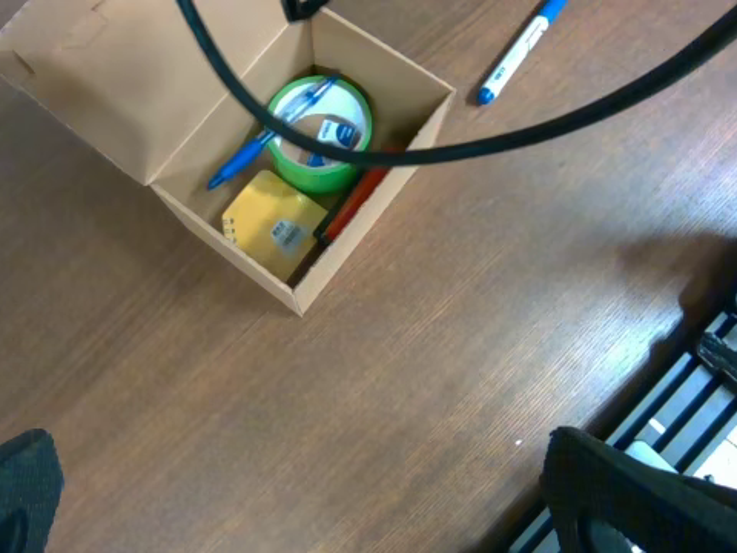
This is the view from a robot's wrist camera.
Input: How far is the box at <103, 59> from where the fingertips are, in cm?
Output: Around 37.9 centimetres, I'd say.
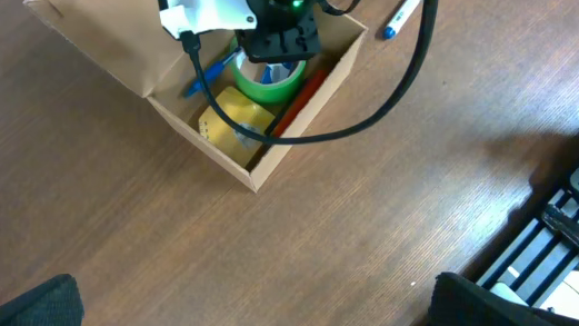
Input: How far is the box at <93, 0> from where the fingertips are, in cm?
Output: Around 39.0 centimetres, I'd say.
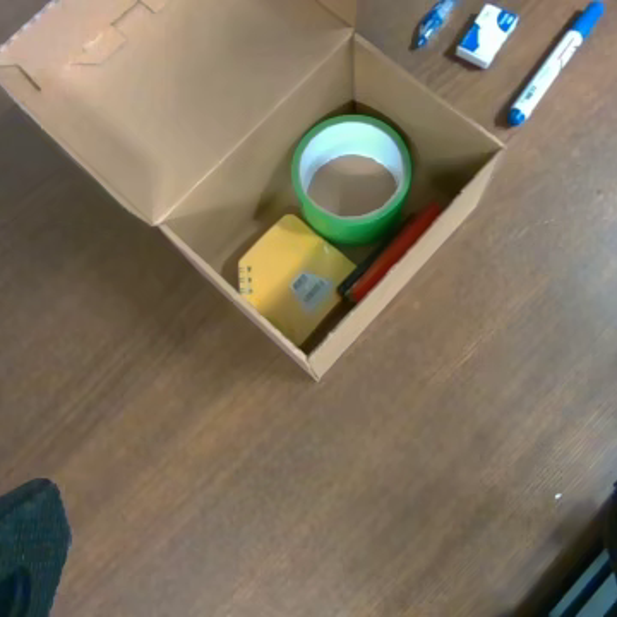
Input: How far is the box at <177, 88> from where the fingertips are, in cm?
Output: Around 35.5 centimetres, I'd say.
